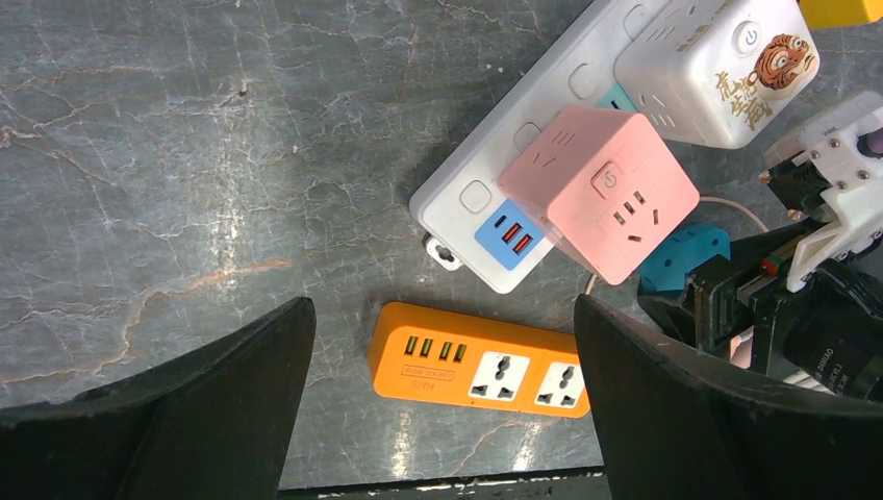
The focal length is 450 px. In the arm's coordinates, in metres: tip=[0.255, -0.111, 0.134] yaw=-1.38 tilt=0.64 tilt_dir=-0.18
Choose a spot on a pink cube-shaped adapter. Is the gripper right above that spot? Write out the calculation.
Pink cube-shaped adapter: pixel (596, 181)
Spot straight below the gripper: (387, 223)
Gap right in the image ≈ 0.075 m
Gap up in the image ≈ 0.033 m
Image right, in the arm's axes = (cos(yaw), sin(yaw)) = (cos(-1.38), sin(-1.38)) = (0.190, -0.982)
Image up, in the arm's axes = (-sin(yaw), cos(yaw)) = (0.982, 0.190)
Move = gap right · image right + gap up · image up = 0.075 · (0.190, -0.982) + 0.033 · (0.982, 0.190) = (0.047, -0.067) m
New position = tip + move = (0.255, -0.111) + (0.047, -0.067) = (0.302, -0.178) m
Distance to move = √(0.047² + (-0.067)²) = 0.082 m
Lined up (within 0.02 m)? 0.082 ≥ 0.02, so no
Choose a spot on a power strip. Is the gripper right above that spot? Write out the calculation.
Power strip: pixel (449, 358)
Spot straight below the gripper: (387, 223)
Gap right in the image ≈ 0.030 m
Gap up in the image ≈ -0.079 m
Image right, in the arm's axes = (cos(yaw), sin(yaw)) = (cos(-1.38), sin(-1.38)) = (0.190, -0.982)
Image up, in the arm's axes = (-sin(yaw), cos(yaw)) = (0.982, 0.190)
Move = gap right · image right + gap up · image up = 0.030 · (0.190, -0.982) + (-0.079) · (0.982, 0.190) = (-0.072, -0.044) m
New position = tip + move = (0.255, -0.111) + (-0.072, -0.044) = (0.183, -0.155) m
Distance to move = √((-0.072)² + (-0.044)²) = 0.084 m
Lined up (within 0.02 m)? 0.084 ≥ 0.02, so no
